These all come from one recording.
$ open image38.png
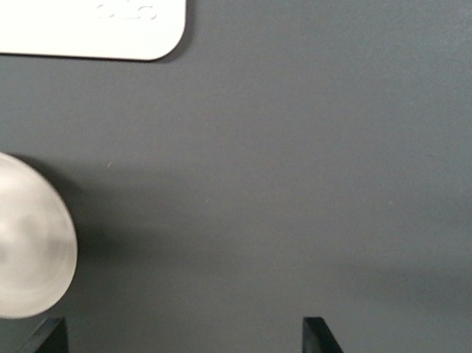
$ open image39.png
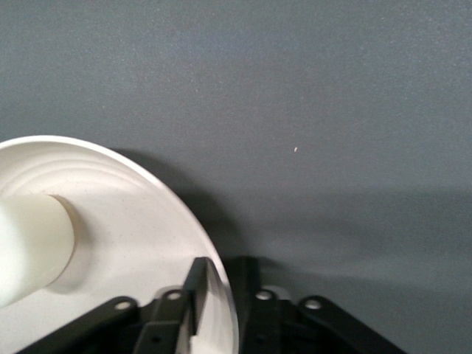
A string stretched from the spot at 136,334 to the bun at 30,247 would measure 0.079 meters.
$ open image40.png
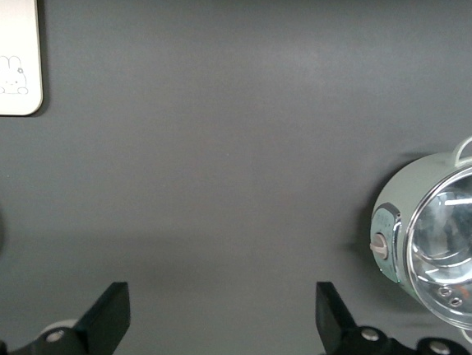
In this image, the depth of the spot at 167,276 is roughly 0.583 meters.
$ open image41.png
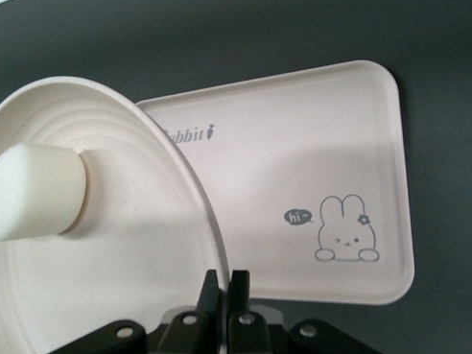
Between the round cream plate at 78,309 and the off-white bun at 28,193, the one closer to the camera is the off-white bun.
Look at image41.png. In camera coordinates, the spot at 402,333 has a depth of 0.336 meters.
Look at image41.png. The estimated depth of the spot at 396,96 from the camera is 0.323 meters.
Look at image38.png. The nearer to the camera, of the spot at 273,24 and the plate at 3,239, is the spot at 273,24.
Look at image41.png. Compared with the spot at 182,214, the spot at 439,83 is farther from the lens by 0.142 meters.
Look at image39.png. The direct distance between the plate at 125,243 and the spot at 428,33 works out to 0.190 meters.
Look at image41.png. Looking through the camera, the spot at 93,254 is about 0.199 meters away.
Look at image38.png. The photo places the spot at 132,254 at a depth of 0.430 meters.
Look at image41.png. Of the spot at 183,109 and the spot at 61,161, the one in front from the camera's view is the spot at 61,161.
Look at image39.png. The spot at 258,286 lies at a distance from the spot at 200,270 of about 0.033 meters.
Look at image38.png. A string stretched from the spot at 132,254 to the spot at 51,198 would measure 0.106 meters.
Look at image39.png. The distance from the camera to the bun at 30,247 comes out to 0.142 meters.
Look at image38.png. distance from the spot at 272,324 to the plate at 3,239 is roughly 0.320 meters
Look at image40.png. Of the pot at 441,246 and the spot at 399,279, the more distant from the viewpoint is the pot at 441,246.
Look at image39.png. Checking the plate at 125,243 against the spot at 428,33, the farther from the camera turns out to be the plate at 125,243.
